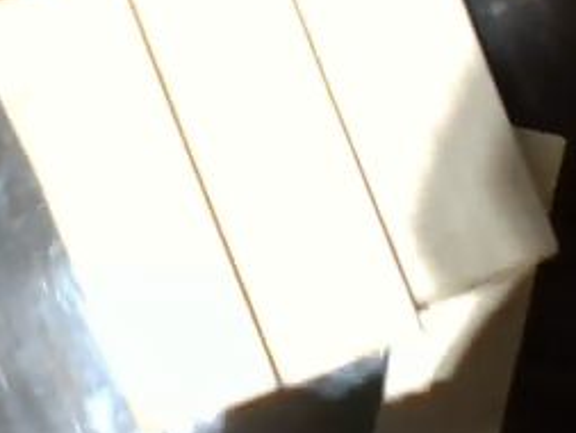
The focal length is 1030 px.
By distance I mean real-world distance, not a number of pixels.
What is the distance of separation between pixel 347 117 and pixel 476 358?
0.069 meters

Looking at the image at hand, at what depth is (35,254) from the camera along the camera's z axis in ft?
0.798

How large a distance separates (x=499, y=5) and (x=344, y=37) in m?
0.082

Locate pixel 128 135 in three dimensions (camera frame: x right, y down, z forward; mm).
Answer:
(-26, -13, 169)

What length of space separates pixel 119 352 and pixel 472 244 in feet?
0.198

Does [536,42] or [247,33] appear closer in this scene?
[247,33]

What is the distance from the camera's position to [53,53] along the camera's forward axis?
6.69 inches

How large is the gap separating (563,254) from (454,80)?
0.278 feet

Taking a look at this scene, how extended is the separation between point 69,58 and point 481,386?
105 millimetres

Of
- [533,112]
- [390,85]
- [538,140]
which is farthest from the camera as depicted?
[533,112]

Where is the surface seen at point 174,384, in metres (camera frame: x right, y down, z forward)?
(-0.019, 0.028, 0.169)

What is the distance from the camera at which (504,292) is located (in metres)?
0.209

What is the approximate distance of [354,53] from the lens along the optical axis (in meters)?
0.166

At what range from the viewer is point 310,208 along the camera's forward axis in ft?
0.547

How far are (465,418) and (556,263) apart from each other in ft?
0.154

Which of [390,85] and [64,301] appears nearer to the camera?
[390,85]

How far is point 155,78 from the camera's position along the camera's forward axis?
0.169 m

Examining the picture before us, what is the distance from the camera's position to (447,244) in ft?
0.543

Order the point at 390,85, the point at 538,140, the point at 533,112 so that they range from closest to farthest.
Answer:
the point at 390,85, the point at 538,140, the point at 533,112

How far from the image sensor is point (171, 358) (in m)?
0.169

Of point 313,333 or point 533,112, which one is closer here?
point 313,333

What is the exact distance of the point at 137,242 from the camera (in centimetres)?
16.9

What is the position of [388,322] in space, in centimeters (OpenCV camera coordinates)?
(1.6, 1.7, 16.6)
